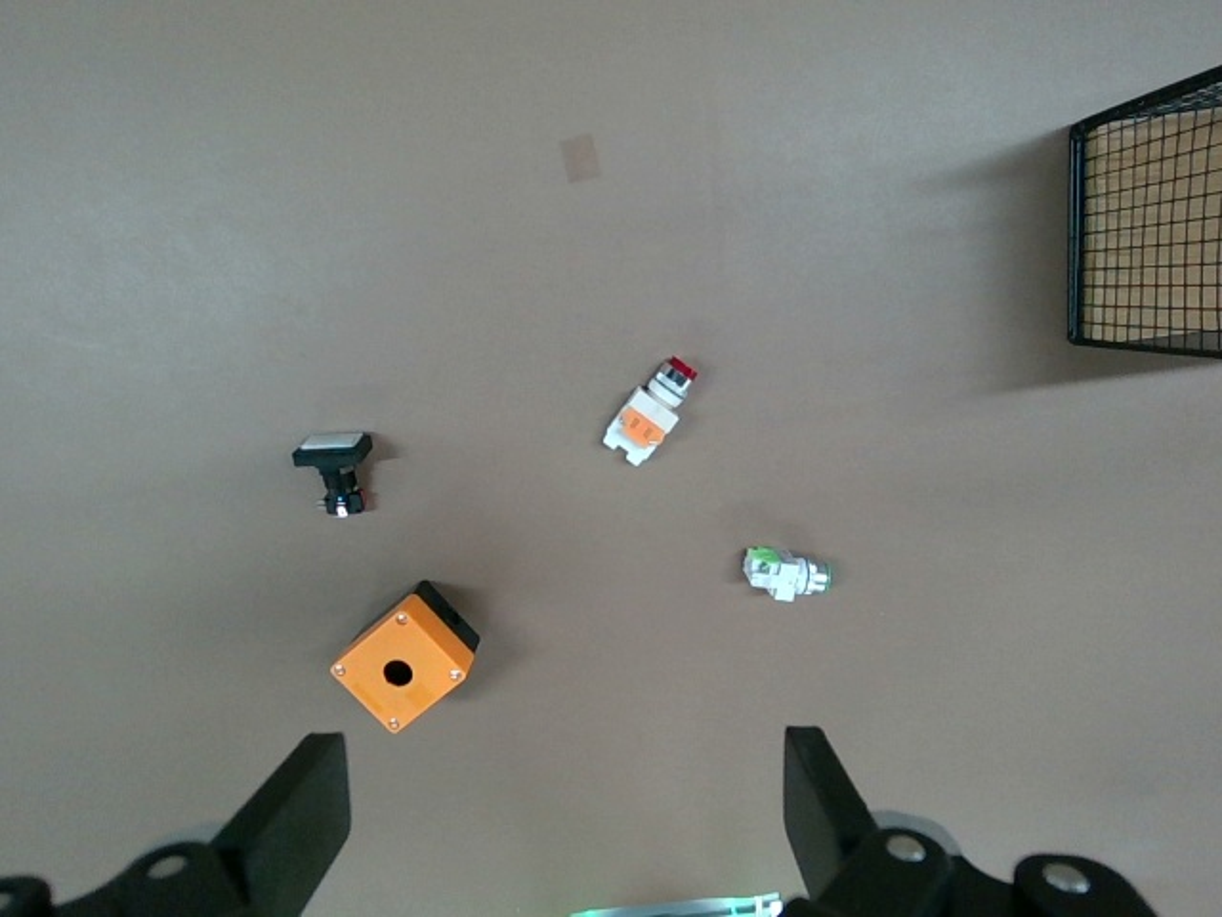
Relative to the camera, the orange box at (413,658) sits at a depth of 0.542 m.
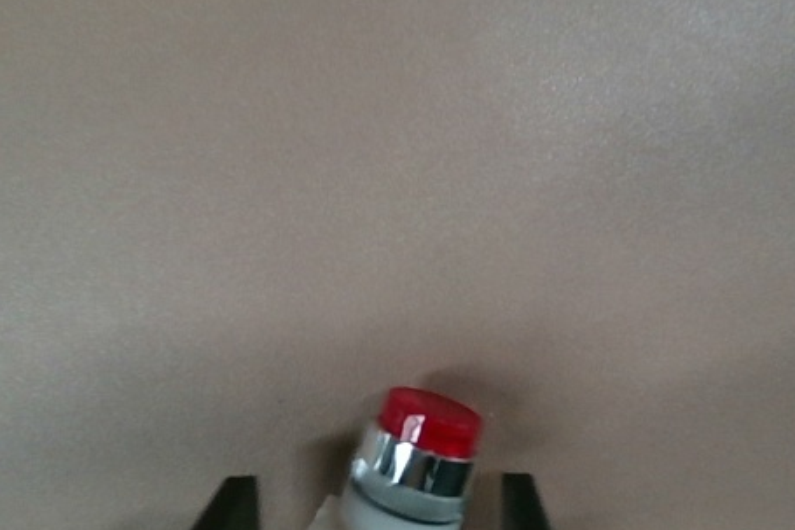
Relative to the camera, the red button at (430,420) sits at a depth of 0.148 m.
